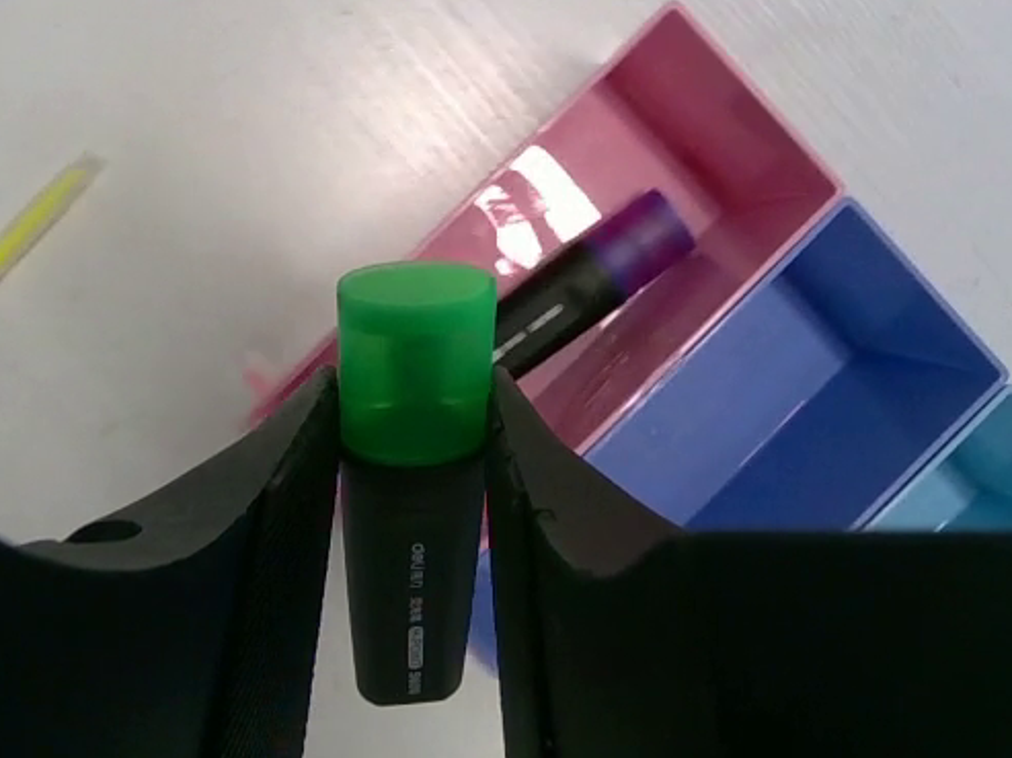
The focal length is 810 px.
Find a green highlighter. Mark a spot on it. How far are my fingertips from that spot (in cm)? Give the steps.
Where the fingertips would meet: pixel (413, 387), depth ≈ 14.9 cm
Green highlighter: pixel (413, 317), depth ≈ 11.8 cm
Forward = object depth − fingertip depth = 11.8 − 14.9 = -3.1 cm
Right of the fingertips ≈ 0.1 cm
Down from the fingertips ≈ -1.4 cm
Straight-line distance = √(forward² + right² + down²) = √((-3.1)² + 0.1² + (-1.4)²) = 3.4 cm
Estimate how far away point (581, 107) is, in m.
0.292
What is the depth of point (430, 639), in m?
0.139
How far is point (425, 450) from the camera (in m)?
0.125
